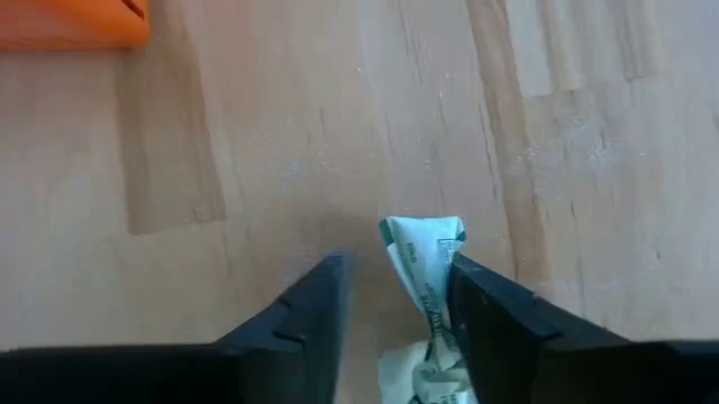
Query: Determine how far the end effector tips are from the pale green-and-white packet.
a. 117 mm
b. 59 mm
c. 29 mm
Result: c. 29 mm
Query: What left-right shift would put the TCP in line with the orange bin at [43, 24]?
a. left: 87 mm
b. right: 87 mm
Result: a. left: 87 mm
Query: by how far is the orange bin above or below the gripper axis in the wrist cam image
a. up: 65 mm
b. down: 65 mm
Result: a. up: 65 mm
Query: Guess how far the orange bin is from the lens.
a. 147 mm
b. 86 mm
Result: b. 86 mm
